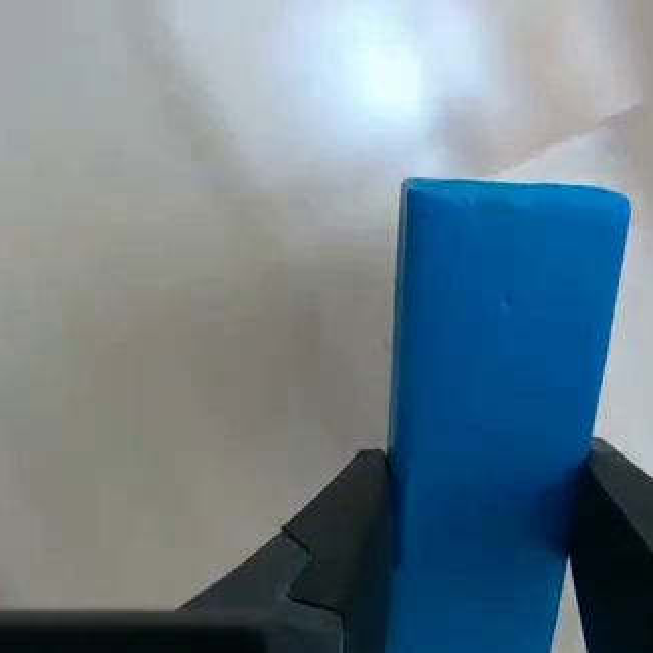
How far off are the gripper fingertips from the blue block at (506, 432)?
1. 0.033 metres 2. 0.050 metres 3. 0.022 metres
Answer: 3.
